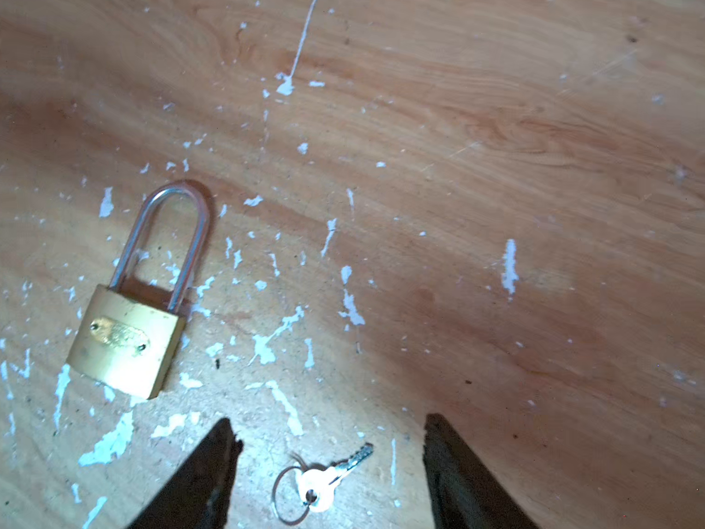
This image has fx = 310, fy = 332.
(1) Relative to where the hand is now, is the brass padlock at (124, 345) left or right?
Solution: left
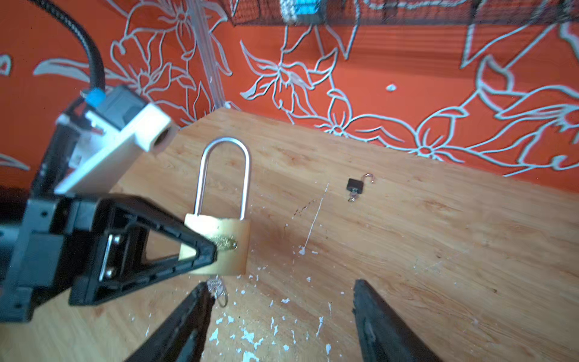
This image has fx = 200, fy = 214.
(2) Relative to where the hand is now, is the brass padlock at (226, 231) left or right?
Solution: left
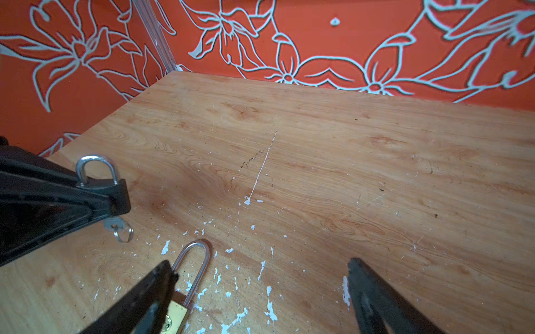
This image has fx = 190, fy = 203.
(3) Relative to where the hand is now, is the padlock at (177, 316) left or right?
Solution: left
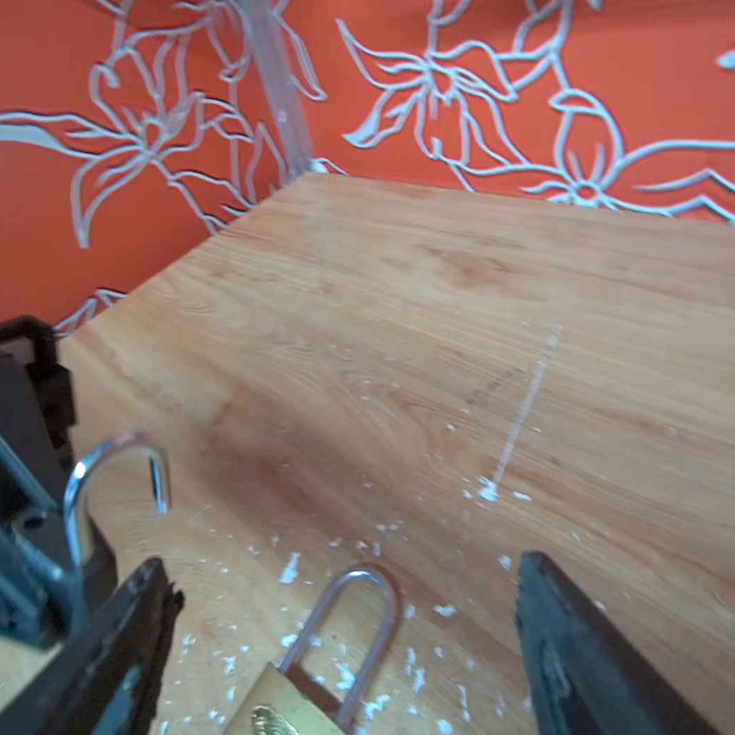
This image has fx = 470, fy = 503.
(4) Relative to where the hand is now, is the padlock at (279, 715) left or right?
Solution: left
